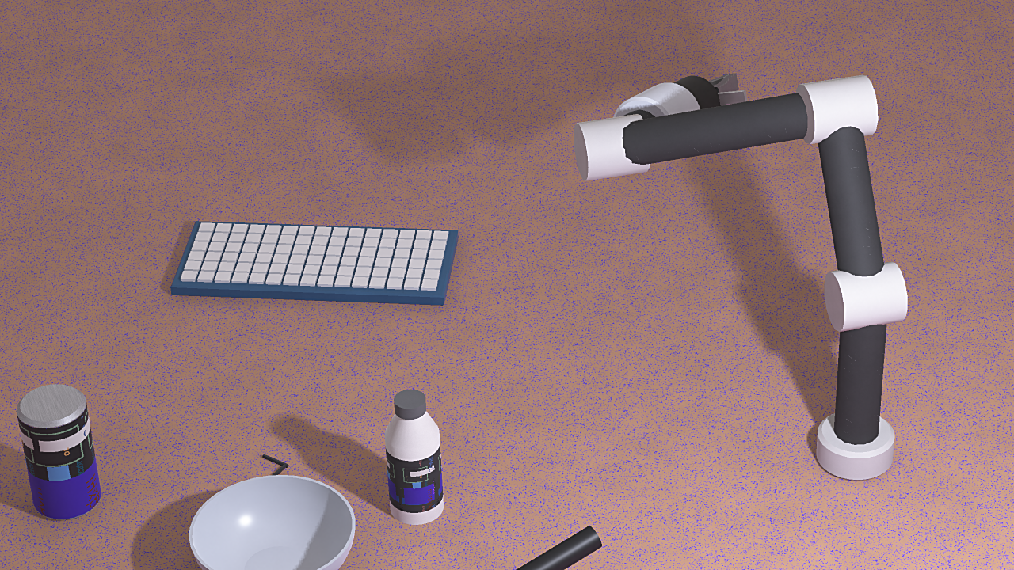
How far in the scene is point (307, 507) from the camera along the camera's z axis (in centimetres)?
231.8

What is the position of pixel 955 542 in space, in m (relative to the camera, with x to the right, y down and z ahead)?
(0.423, 0.243, 2.290)

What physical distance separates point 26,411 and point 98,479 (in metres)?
0.113

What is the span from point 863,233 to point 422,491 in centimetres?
48.3

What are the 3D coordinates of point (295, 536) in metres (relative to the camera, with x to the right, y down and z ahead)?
(-0.202, 0.240, 2.315)

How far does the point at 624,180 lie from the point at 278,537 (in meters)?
0.716

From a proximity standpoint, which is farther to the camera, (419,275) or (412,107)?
(412,107)

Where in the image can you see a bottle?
(413, 461)

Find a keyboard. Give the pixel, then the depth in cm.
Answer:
(317, 263), 267.2 cm

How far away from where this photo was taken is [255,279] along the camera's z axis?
265.1 cm

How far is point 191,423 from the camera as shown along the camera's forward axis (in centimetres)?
247.2

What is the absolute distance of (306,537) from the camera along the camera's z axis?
2311 millimetres

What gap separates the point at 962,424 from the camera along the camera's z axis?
2.435 m

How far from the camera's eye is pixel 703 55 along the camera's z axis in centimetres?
305.4

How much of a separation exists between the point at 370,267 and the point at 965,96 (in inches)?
31.29

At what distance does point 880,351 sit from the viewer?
2.301 metres

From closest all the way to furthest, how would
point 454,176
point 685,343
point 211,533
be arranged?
point 211,533, point 685,343, point 454,176

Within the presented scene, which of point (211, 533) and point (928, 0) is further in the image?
point (928, 0)

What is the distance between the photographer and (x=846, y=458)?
235.1cm
